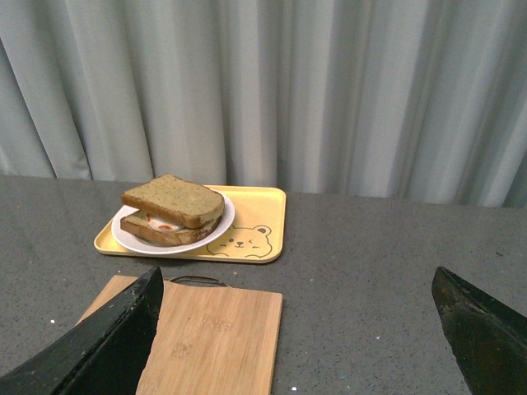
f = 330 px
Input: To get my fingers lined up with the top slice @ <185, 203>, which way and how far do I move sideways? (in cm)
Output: Left by 13.3 centimetres.
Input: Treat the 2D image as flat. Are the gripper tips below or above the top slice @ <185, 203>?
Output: Below.
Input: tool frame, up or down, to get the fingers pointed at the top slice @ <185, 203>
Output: Down.
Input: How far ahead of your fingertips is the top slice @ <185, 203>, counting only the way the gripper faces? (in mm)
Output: 373 millimetres.
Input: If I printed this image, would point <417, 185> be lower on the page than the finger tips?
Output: No.
